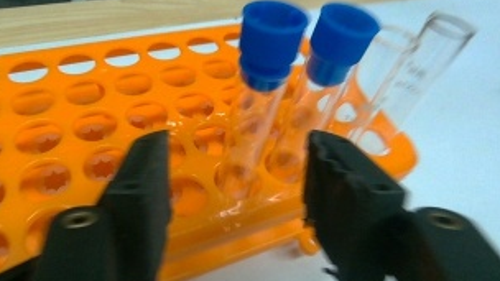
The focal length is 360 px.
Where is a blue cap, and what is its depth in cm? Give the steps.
Pixel: (273, 22)
Edges: (251, 86), (280, 2)
Size in the image = √((280 - 251)² + (86 - 2)²) = 89 px
Real size ≈ 2.2 cm
Distance from the camera = focal length × real size / size in the image = 360 × 2.2 / 89 = 8.9 cm
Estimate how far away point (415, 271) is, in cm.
6.4
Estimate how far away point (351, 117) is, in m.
0.145
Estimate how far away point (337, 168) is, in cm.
8.1
